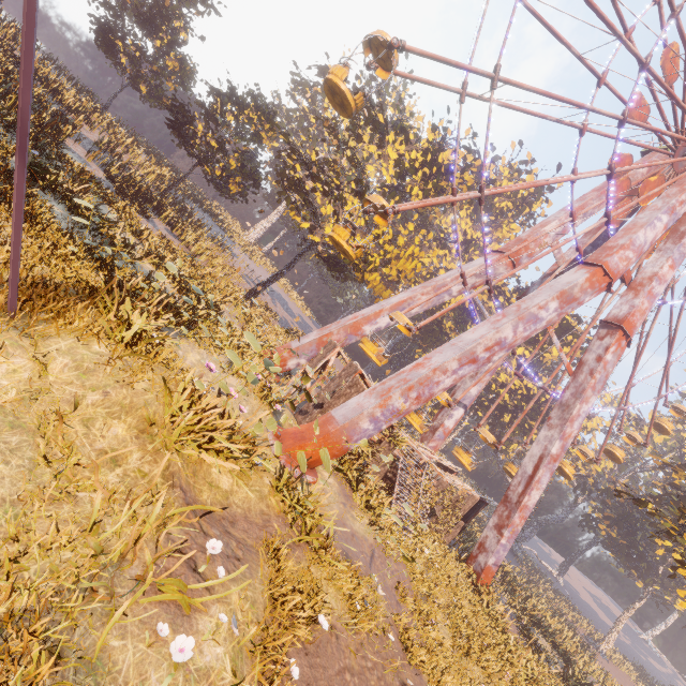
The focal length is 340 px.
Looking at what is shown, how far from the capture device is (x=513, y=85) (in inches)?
554

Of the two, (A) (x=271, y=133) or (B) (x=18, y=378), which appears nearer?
(B) (x=18, y=378)

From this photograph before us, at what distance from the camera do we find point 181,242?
24.6 m

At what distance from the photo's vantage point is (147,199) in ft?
77.3

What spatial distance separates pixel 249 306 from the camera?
26.5 m

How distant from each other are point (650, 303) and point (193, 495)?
22.9 m

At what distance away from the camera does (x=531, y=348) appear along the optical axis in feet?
159

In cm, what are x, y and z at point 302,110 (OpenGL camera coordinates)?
(-609, 3516, -5197)

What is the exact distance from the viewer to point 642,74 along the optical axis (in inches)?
623

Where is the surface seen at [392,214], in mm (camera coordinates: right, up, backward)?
(2142, 5505, -14742)

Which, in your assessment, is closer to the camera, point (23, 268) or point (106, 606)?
point (106, 606)

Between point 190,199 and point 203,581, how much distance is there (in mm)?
42476

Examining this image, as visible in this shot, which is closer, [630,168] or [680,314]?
[630,168]

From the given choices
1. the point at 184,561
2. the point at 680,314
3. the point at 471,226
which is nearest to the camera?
the point at 184,561

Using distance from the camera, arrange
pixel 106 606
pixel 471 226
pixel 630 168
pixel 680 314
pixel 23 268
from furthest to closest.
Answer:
pixel 471 226 → pixel 680 314 → pixel 630 168 → pixel 23 268 → pixel 106 606

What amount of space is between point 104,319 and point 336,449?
8201 millimetres

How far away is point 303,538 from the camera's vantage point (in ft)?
25.3

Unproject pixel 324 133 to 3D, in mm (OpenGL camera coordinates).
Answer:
(-2767, 30910, -50594)

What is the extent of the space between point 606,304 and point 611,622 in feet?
282

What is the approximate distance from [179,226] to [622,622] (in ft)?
220

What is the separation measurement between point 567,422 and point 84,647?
2093 centimetres

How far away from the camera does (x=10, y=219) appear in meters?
8.77

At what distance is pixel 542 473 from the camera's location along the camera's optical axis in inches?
732
